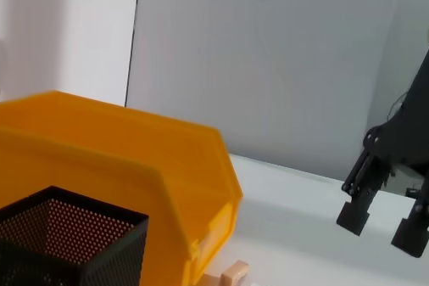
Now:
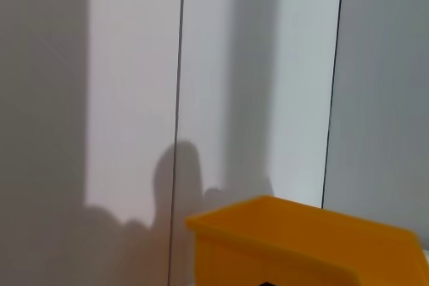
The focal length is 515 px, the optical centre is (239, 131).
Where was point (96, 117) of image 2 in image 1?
out of view
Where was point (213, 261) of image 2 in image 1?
out of view
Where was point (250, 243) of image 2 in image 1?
[34, 143]
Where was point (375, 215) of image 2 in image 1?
[179, 118]
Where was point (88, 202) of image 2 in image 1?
out of view
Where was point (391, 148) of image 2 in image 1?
[198, 49]
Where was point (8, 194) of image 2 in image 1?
out of view
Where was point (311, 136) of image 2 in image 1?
[114, 30]
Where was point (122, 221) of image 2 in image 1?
out of view
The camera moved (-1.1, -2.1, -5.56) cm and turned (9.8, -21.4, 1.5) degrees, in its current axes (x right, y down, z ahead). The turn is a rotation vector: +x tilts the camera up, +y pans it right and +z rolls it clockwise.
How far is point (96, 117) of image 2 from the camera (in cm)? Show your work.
Match in image 1: out of view, so can't triangulate
Depth ≈ 50.2 cm
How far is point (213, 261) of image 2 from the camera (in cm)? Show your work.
Match in image 1: out of view, so can't triangulate
Depth ≈ 49.9 cm
